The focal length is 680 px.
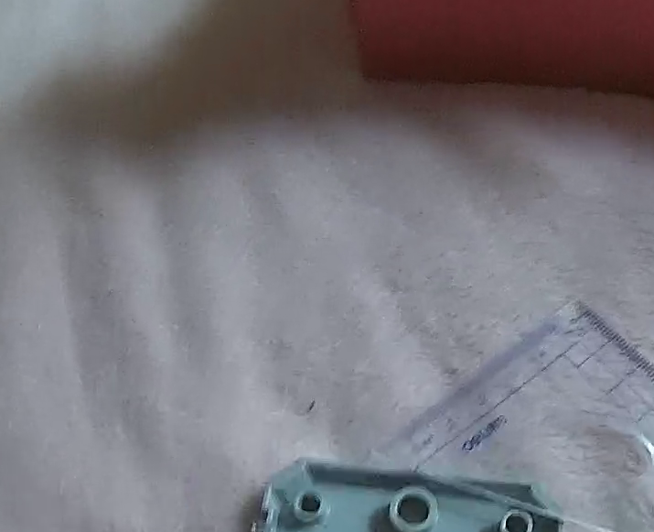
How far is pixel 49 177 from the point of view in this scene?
260 millimetres

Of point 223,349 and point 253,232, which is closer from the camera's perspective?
point 223,349

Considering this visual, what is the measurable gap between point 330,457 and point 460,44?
0.527 feet

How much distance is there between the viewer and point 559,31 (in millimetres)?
230

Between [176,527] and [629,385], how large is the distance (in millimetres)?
120

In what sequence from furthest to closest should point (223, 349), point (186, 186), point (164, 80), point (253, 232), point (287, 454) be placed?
point (164, 80) → point (186, 186) → point (253, 232) → point (223, 349) → point (287, 454)

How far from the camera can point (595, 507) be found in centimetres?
14.2

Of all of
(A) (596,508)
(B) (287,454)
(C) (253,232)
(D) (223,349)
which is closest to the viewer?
(A) (596,508)

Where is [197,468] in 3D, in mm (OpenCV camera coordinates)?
(-34, 50, 167)

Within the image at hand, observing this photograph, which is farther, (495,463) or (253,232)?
(253,232)

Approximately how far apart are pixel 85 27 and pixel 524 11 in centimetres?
23.3

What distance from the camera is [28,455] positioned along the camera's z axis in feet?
0.588

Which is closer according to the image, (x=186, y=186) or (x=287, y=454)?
(x=287, y=454)

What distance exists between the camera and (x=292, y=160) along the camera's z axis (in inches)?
9.22

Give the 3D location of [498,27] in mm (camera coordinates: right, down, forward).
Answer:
(59, -89, 236)

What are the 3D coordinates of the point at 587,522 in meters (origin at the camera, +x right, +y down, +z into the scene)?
(0.059, 0.057, 0.140)

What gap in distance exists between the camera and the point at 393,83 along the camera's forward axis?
255 mm

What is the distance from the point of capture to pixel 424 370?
0.569ft

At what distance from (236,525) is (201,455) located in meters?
0.022

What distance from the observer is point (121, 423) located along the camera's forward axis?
18.0 cm

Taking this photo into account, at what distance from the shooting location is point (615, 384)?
0.528ft

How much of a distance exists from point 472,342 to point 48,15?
332mm

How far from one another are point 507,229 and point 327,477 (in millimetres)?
92
